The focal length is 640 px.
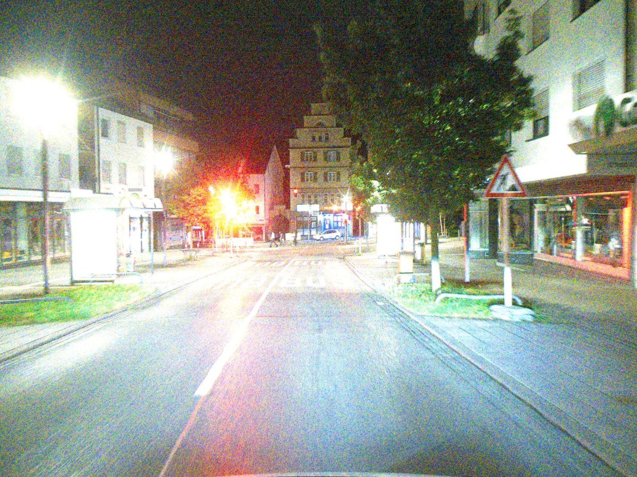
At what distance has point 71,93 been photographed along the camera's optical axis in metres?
40.1

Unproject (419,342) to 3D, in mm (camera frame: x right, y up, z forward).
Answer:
(1443, -1431, 9250)

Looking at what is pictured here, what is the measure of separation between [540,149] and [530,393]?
55.9 ft

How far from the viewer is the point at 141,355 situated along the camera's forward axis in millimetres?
8634

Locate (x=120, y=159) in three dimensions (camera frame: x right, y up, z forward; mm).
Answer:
(-14332, 5442, 46458)

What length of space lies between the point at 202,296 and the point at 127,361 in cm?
920

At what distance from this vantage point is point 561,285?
665 inches

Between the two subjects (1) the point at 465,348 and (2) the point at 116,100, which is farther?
(2) the point at 116,100

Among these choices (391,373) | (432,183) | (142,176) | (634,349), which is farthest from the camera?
(142,176)

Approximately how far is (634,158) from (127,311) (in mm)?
12202

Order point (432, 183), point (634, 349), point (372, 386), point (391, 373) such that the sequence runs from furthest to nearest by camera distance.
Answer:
1. point (432, 183)
2. point (634, 349)
3. point (391, 373)
4. point (372, 386)

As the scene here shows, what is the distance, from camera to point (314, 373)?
7.20m

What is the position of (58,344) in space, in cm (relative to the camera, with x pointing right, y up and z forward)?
(-401, -156, 986)

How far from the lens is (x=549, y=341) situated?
888cm

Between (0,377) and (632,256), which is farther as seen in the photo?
(632,256)

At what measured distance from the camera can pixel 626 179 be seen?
16.1m

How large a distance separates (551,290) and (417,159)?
14.5 ft

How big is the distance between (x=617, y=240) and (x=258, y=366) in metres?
12.9

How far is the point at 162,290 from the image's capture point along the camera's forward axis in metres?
18.0

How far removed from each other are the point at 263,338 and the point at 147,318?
410cm

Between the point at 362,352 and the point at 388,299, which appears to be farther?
the point at 388,299

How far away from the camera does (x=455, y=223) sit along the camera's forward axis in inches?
2743

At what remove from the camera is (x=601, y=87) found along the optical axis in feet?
58.1
